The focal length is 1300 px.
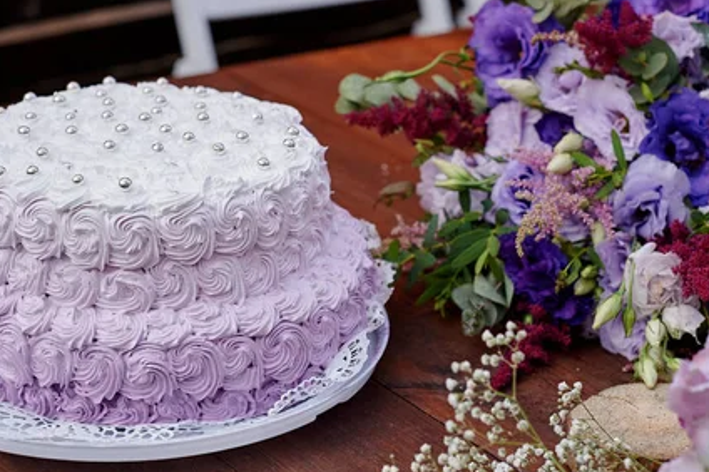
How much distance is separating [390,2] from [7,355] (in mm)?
2598

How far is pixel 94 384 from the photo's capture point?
1119mm

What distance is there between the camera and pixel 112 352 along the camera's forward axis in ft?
3.66

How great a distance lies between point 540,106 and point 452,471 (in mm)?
482

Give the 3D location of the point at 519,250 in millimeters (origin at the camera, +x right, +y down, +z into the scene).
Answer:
(156, 13, 1226)

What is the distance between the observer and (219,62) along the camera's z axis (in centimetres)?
342

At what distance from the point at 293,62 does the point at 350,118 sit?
0.69m

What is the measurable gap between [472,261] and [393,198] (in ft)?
1.00

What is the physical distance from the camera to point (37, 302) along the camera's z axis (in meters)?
1.14

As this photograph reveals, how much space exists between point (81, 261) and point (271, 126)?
0.89 ft

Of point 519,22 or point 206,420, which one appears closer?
point 206,420

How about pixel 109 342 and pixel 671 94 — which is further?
pixel 671 94

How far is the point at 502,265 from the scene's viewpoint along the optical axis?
1.31 m

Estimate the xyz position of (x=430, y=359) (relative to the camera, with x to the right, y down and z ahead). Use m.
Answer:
(0.08, 0.12, 1.31)

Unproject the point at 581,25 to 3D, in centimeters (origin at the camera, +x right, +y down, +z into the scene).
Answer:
(23, -21, 131)

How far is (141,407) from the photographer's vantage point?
113 cm

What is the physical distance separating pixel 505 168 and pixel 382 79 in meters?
0.21

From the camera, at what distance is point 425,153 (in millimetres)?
1463

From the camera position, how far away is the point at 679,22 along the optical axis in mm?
1340

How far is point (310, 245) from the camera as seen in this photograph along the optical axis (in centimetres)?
123
